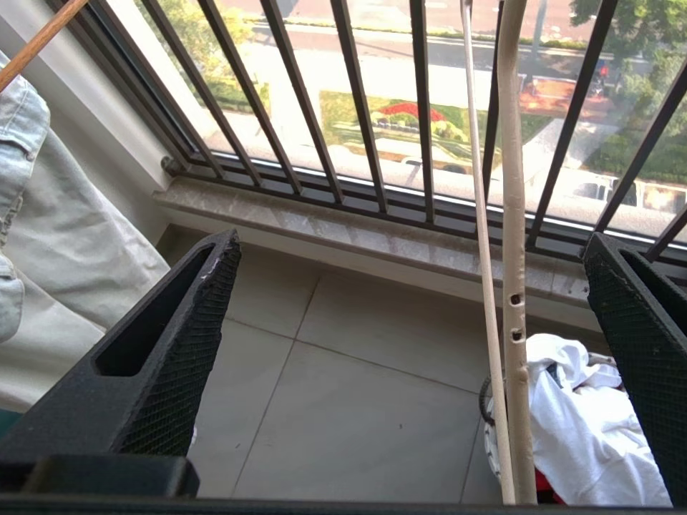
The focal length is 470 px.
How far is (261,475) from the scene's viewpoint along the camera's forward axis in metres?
1.373

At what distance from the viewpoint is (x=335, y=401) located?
140.5cm

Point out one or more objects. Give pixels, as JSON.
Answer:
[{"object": "thin cream hanger", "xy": [512, 215]}]

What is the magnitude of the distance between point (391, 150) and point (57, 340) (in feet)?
2.439

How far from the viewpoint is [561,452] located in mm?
879

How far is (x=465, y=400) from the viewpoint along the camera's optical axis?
4.345ft

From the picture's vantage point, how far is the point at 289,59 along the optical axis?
873 mm

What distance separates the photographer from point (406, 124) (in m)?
0.975

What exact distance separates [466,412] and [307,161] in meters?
0.832

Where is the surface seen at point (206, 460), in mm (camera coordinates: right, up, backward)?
(-411, -610, -1423)

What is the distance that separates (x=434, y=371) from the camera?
1377mm

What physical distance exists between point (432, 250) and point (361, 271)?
0.308 metres

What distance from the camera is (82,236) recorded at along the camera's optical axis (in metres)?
0.705

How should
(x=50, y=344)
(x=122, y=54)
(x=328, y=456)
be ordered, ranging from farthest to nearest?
(x=328, y=456) > (x=122, y=54) > (x=50, y=344)

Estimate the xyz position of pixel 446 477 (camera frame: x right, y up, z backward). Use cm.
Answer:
(28.2, -60.0, -125.2)

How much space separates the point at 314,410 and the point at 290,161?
732 mm

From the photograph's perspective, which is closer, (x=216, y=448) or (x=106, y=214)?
(x=106, y=214)

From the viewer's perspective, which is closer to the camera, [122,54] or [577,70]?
[577,70]
